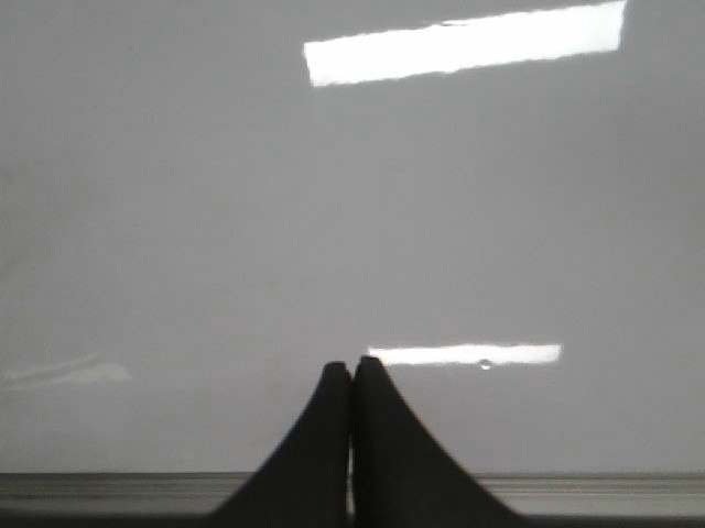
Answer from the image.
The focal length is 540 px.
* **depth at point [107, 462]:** 26.9cm
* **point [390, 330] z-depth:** 26.5cm
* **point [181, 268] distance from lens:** 28.4cm
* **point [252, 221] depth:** 28.4cm
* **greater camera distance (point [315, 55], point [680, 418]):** point [315, 55]
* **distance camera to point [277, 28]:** 30.4cm
